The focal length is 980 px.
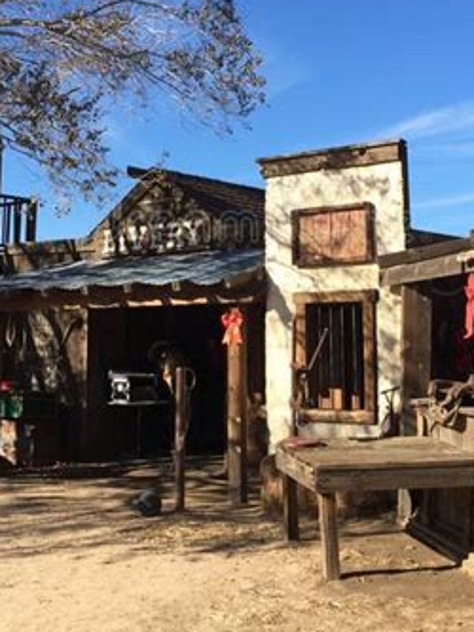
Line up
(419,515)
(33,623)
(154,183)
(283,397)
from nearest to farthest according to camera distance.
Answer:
(33,623)
(419,515)
(283,397)
(154,183)

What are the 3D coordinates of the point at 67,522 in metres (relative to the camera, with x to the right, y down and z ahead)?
(-1.88, 2.28, 11.25)

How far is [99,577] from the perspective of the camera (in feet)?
28.0

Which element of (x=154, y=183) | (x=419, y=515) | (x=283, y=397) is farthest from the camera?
(x=154, y=183)

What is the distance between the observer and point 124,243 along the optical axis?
1711 centimetres

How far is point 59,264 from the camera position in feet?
58.7

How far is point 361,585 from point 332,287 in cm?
456

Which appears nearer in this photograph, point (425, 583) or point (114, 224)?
point (425, 583)

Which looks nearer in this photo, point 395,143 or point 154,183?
point 395,143

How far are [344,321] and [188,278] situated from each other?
2.24 metres

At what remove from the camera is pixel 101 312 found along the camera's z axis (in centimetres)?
1722

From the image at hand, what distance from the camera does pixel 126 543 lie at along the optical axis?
10008mm

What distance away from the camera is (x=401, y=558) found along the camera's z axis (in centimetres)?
902

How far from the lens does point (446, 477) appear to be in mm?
7865

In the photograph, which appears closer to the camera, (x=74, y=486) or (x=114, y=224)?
(x=74, y=486)

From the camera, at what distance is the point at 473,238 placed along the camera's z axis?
26.9 feet

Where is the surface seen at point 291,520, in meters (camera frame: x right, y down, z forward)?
(0.54, 2.01, 9.96)

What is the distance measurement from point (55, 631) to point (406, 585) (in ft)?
9.19

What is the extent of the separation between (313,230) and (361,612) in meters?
5.69

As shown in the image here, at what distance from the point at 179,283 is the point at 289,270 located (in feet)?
4.84

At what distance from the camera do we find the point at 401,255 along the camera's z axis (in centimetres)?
1001

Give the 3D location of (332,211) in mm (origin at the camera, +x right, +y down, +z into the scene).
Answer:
(1167, -1271, 11844)

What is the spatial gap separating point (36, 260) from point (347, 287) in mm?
8404
